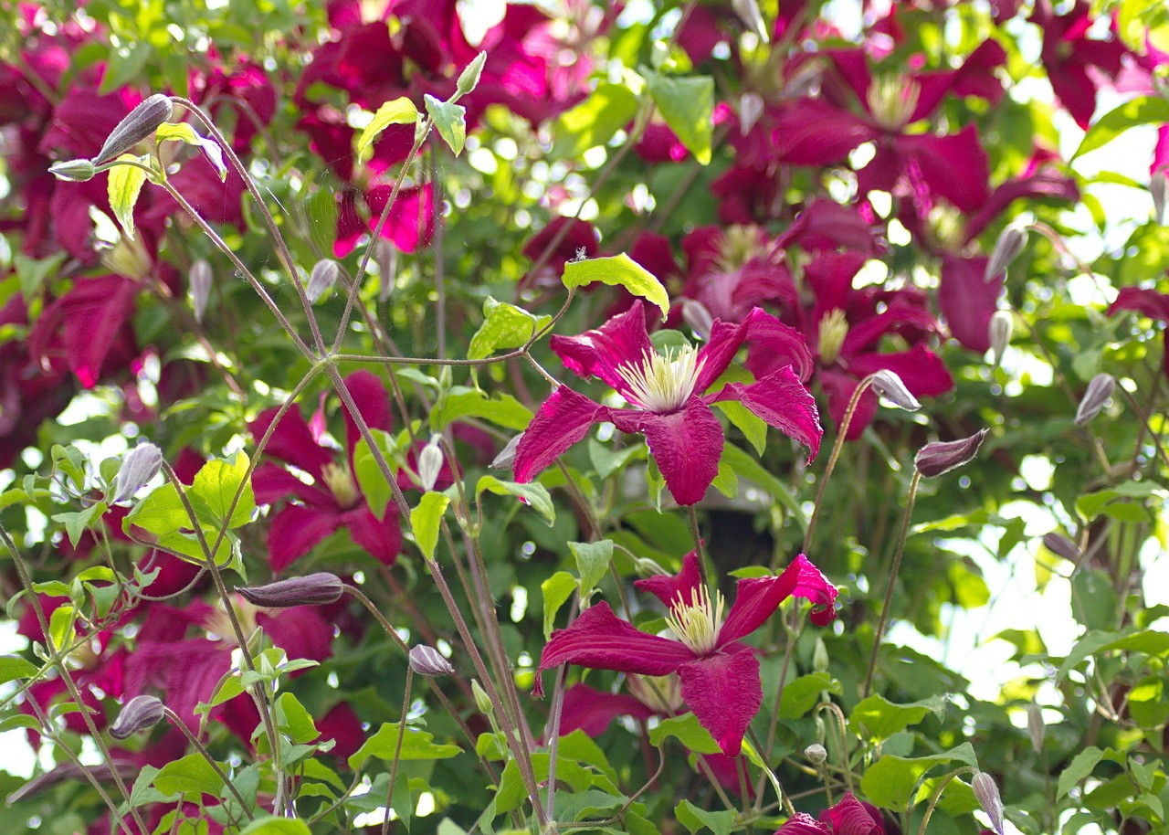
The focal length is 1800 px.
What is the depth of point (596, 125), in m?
0.80
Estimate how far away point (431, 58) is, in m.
0.80
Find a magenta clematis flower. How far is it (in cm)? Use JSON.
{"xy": [667, 400], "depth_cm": 61.2}
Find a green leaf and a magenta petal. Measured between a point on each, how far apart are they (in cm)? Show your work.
Green leaf: pixel (409, 746), depth: about 61.9 cm
Magenta petal: pixel (723, 695), depth: about 56.9 cm
Difference in the image plane: about 10.7 cm
Depth difference = 61.9 - 56.9 = 5.0 cm
Distance = sqrt(difference in the image plane^2 + depth difference^2) = sqrt(10.7^2 + 5.0^2) = 11.8 cm
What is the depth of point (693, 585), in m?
0.63
